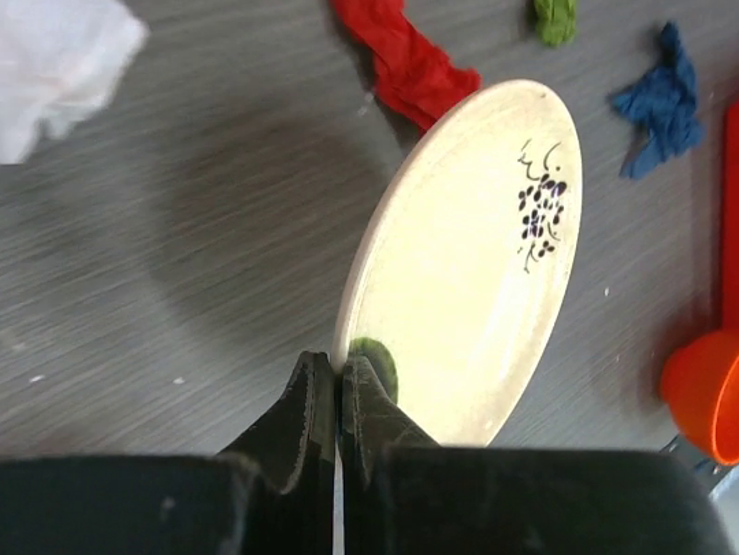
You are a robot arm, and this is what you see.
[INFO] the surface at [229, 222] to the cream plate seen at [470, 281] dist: 106 millimeters
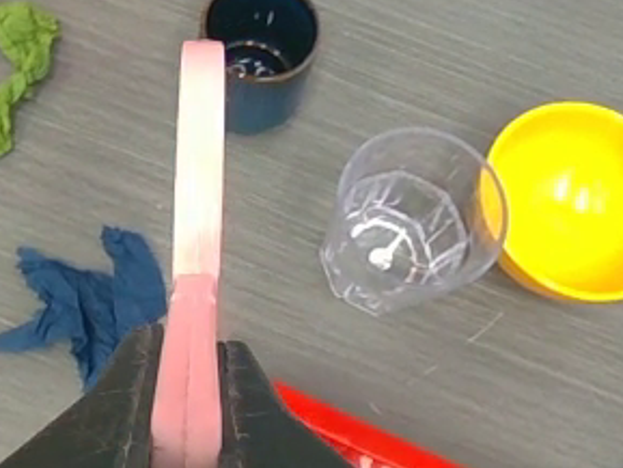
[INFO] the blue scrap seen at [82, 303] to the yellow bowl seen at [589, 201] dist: 294 millimeters
